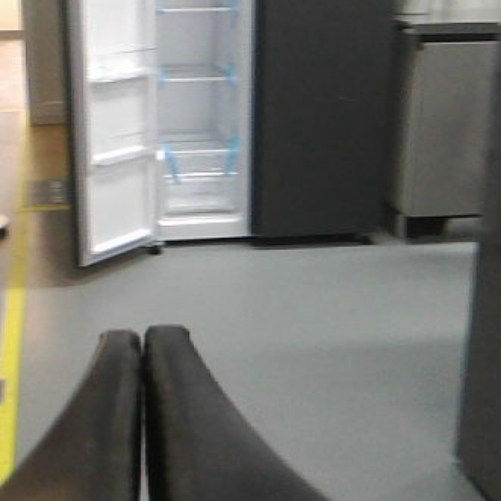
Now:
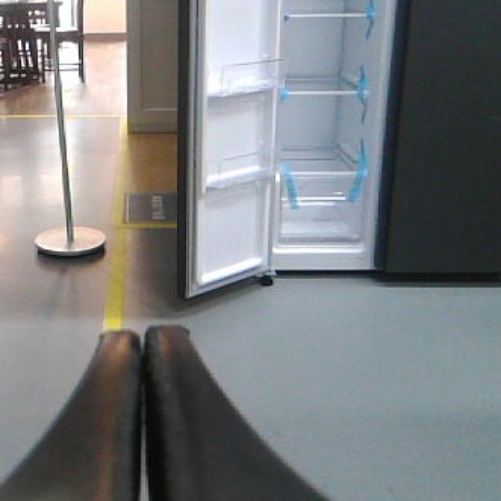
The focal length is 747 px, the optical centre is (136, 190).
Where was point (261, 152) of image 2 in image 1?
[142, 132]
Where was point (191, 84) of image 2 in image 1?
[73, 71]
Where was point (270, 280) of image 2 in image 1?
[158, 249]
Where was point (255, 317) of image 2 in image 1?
[142, 281]
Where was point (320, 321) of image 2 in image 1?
[199, 281]
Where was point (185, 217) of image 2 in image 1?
[75, 193]
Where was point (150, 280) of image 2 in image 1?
[48, 256]
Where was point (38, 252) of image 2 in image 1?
out of view
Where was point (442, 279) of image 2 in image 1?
[306, 240]
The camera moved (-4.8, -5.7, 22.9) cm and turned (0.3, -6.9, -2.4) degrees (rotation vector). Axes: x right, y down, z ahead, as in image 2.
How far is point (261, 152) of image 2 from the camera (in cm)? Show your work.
Same point in image 1: (142, 132)
Lens distortion: small
With the camera's turn undone = (142, 132) rotated by (-0.3, 6.9, 2.4) degrees = (235, 138)
Shift in x = 235 - 261 = -26 px
Pixels from centre = 235 - 136 = 99 px
Depth = (focal length · move right - pixels from centre · move ahead) / shift = (747 · (-4.8) - 99 · 22.9) / (-26) = (-3585.6 - 2267.1) / (-26) = -5852.7 / (-26) = 225.1 cm
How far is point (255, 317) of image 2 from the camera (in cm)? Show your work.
Same point in image 1: (142, 281)
Lens distortion: small
With the camera's turn undone = (142, 281) rotated by (-0.3, 6.9, 2.4) degrees = (229, 288)
Shift in y = 288 - 317 = -29 px
Pixels from centre = 288 - 190 = 98 px
Depth = (focal length · move down - pixels from centre · move ahead) / shift = (747 · (-5.7) - 98 · 22.9) / (-29) = (-4257.9 - 2244.2) / (-29) = -6502.1 / (-29) = 224.2 cm
